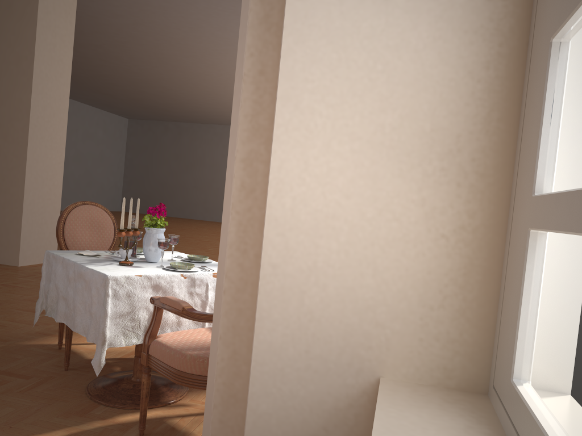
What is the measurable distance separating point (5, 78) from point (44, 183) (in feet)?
4.20

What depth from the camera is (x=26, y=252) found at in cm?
601

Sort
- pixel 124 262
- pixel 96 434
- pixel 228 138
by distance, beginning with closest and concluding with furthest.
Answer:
pixel 96 434, pixel 124 262, pixel 228 138

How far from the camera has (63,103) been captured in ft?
20.9

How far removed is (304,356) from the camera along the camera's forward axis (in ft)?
2.51

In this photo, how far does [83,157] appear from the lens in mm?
18999

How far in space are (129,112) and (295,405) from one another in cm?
2063

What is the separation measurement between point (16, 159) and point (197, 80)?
25.9 ft

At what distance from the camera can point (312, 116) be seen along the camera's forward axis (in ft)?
2.48

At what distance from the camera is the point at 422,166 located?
28.5 inches

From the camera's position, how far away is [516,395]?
1.82 ft

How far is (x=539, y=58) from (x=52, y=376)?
2.81 metres

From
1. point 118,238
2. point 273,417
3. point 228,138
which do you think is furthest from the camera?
point 228,138

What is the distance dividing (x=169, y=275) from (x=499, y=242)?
69.8 inches

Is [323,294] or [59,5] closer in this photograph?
[323,294]

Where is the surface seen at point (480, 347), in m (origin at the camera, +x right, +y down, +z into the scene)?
(0.27, 0.17, 0.71)

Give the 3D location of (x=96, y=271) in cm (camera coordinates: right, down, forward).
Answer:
(-83, 20, 215)

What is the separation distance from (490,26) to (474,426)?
1.73 ft

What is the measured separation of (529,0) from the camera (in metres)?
0.69

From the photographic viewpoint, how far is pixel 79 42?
10.6 meters

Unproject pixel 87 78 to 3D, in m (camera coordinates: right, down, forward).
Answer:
(-5.71, -4.10, 14.13)

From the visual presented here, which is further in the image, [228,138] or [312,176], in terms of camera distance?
[228,138]

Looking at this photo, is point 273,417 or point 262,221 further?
point 262,221
